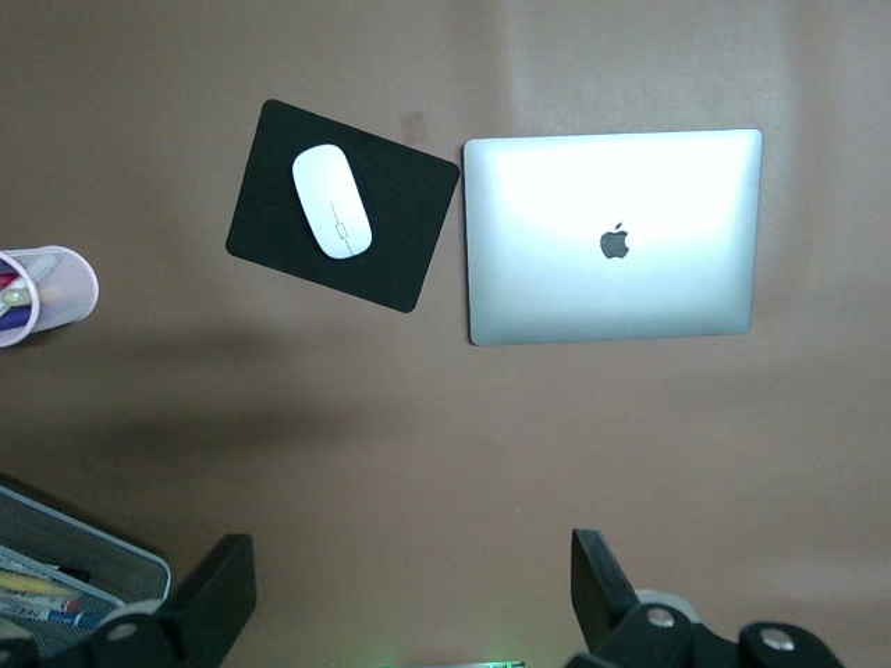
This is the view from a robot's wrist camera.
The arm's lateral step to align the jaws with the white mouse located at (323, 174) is 4.5 in left.
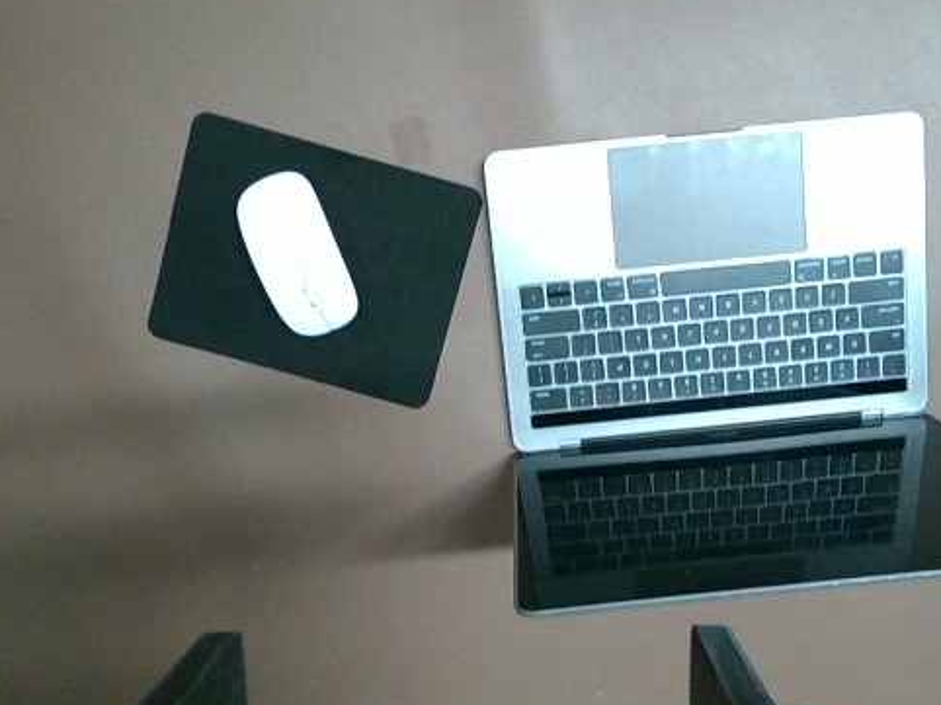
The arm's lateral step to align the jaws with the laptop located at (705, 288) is 5.5 in right.
